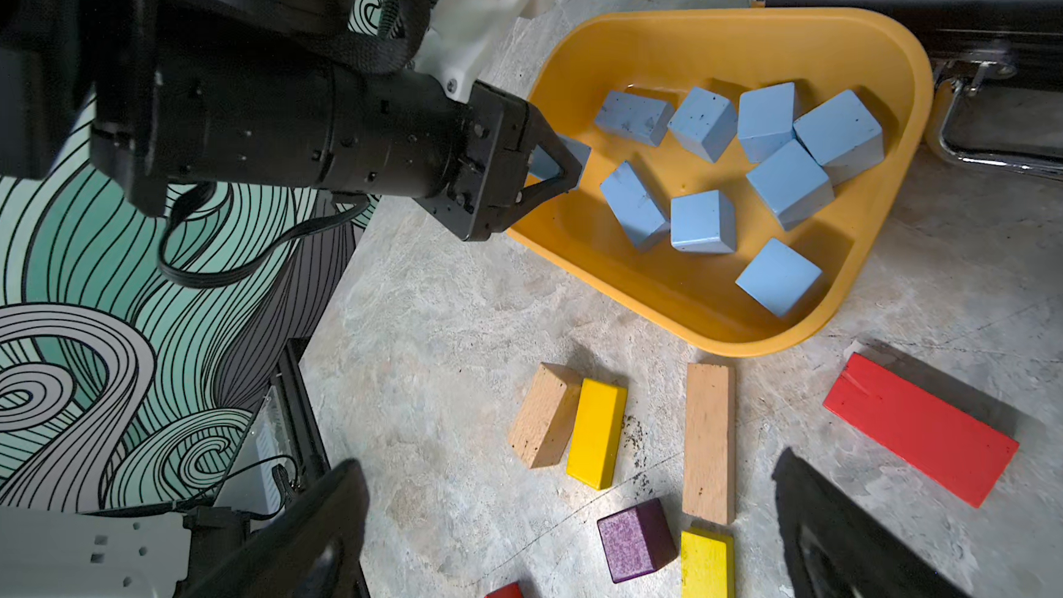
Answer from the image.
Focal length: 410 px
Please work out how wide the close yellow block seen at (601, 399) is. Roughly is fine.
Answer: roughly 3cm
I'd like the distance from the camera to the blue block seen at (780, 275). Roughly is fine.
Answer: roughly 21cm
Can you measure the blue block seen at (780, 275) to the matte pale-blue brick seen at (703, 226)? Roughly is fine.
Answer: roughly 5cm
